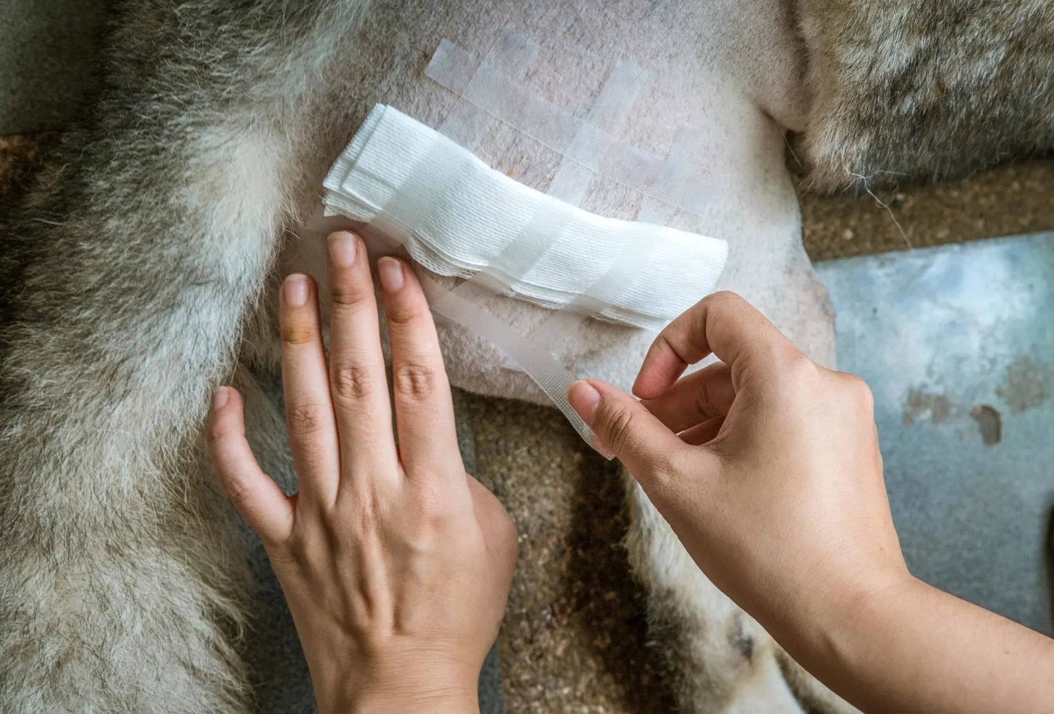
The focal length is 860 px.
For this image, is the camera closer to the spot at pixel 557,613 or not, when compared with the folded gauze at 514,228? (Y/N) N
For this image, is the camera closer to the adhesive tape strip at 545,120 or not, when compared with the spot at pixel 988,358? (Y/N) Y
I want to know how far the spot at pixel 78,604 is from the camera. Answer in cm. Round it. 34 centimeters
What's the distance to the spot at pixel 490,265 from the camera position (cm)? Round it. 32 centimeters
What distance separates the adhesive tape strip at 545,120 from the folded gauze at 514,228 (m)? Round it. 0.04 meters
